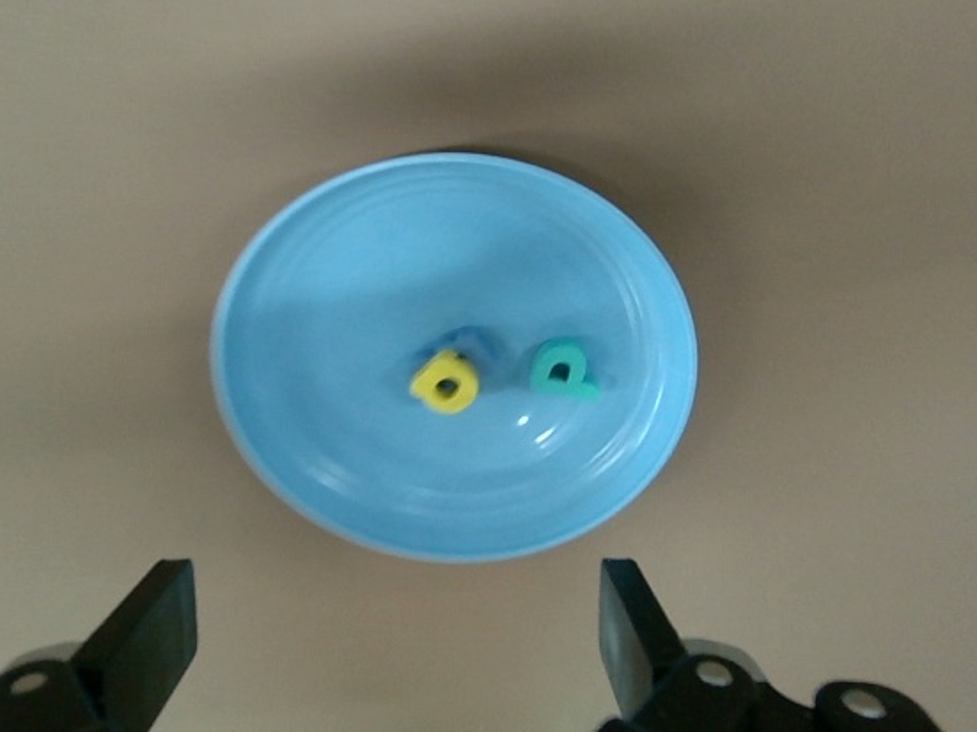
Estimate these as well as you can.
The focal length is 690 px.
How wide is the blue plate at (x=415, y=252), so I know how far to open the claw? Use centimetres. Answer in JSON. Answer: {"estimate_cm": 19.4}
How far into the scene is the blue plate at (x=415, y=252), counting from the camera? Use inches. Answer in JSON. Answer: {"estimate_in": 11.0}
